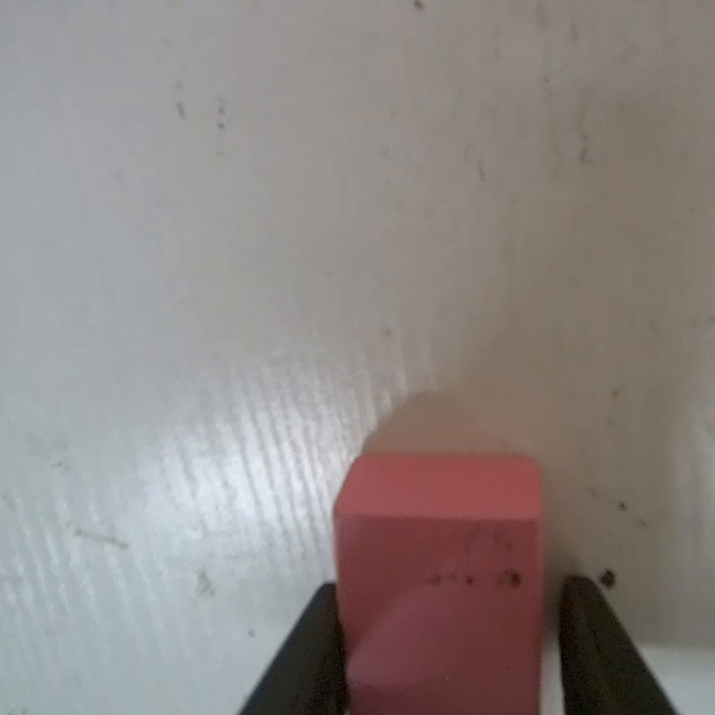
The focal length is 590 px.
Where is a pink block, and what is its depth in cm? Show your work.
Location: (438, 519)
Endpoints: (345, 637), (541, 637)
Apparent size = 541 − 345 = 196 px
Actual size ≈ 2.7 cm
Distance from the camera = focal length × actual size / apparent size = 590 × 2.7 / 196 = 8.1 cm
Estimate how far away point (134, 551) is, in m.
0.11
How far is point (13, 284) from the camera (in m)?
0.10
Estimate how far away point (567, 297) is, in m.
0.09
